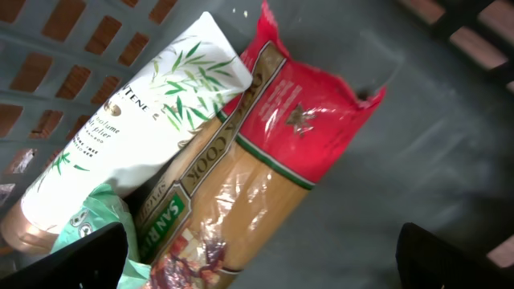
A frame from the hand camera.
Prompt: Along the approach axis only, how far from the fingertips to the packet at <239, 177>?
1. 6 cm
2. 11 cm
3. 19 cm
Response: 1.

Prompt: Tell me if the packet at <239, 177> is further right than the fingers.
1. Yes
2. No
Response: 2.

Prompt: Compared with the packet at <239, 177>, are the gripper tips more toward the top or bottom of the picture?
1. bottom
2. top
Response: 1.

